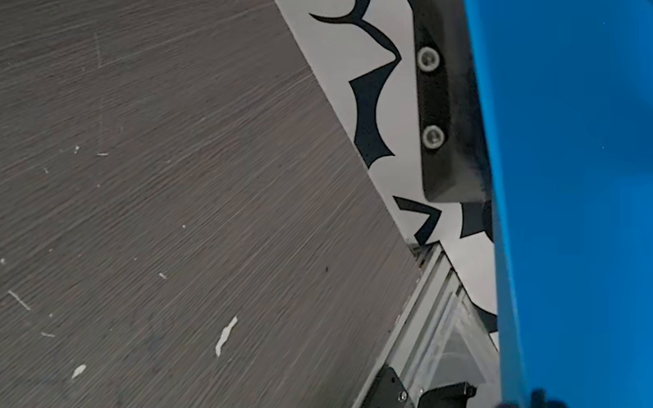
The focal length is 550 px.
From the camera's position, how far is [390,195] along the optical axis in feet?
2.758

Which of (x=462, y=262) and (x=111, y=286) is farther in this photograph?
(x=462, y=262)

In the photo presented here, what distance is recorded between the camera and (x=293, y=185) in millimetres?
655

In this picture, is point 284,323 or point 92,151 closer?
point 92,151

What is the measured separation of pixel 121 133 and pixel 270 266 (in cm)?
17.5

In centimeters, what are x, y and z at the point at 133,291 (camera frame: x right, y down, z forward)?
(-13.2, 5.7, 50.0)

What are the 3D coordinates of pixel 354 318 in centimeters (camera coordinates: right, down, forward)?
(4.0, 12.0, 67.2)

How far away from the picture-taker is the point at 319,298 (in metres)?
0.640

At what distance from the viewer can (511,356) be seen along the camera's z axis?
9.9 centimetres

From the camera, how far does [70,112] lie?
1.634 ft

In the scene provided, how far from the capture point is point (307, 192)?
669 mm

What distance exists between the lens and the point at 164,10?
58.4 centimetres

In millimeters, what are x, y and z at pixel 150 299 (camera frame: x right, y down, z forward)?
(-123, 64, 508)

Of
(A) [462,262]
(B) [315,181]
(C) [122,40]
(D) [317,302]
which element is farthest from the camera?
(A) [462,262]

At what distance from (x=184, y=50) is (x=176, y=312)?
0.752 ft

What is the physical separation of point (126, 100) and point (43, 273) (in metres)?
0.144

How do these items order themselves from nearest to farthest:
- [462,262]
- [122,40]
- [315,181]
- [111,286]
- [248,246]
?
1. [111,286]
2. [122,40]
3. [248,246]
4. [315,181]
5. [462,262]

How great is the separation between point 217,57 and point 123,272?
0.739 ft

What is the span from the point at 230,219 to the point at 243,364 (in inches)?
4.82

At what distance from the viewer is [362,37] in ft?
2.435

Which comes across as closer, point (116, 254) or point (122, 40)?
point (116, 254)

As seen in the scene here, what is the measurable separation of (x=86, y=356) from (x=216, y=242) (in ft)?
0.429

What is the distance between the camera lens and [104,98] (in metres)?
0.521
